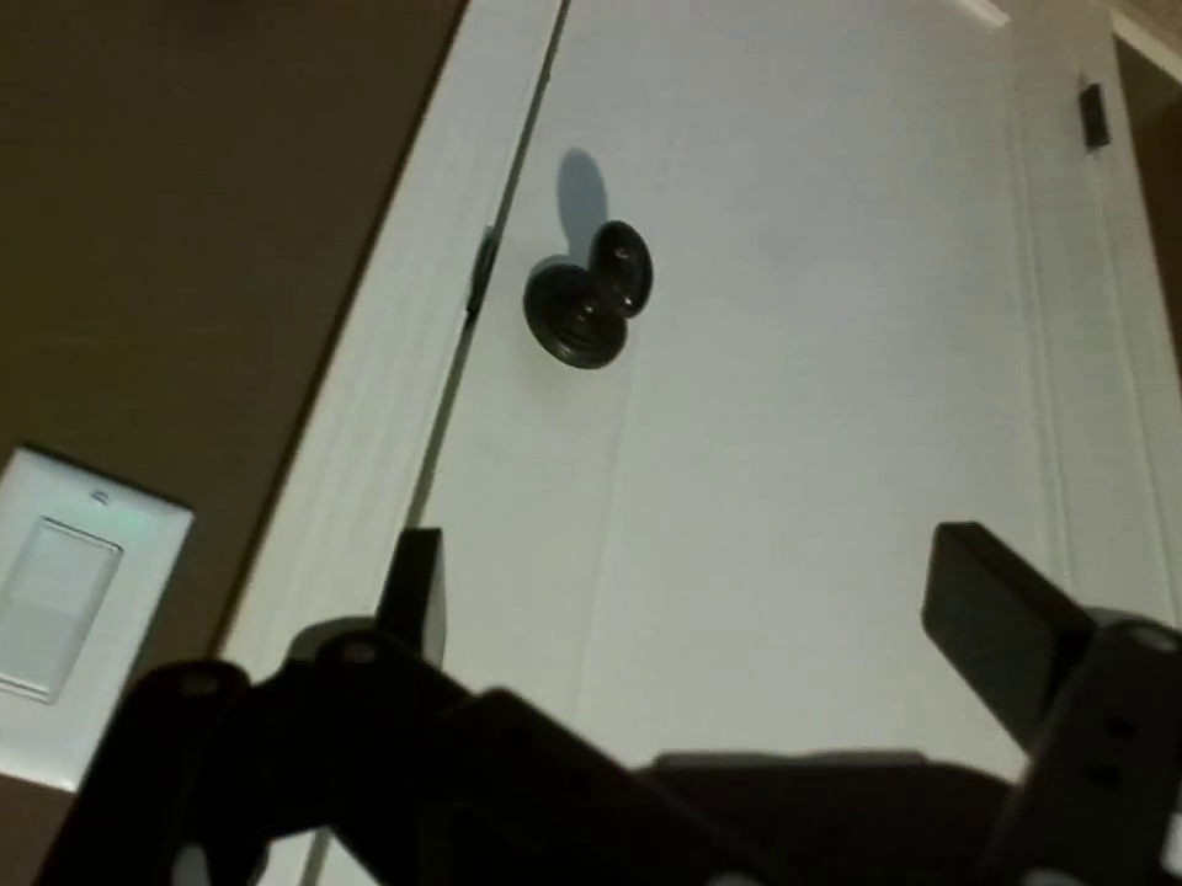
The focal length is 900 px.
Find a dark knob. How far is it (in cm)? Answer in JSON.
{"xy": [585, 297], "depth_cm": 52.6}
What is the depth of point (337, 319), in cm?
47.0
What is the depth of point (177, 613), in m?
0.381
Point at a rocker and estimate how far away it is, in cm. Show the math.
Location: (42, 610)
Opposite edges: (8, 688), (80, 532)
Size in pixels = √((80 − 8)² + (688 − 532)²) = 172 px
Physical size ≈ 6.4 cm
Distance = focal length × physical size ÷ size in pixels = 900 × 6.4 ÷ 172 = 33.5 cm
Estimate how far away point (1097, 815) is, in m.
0.077
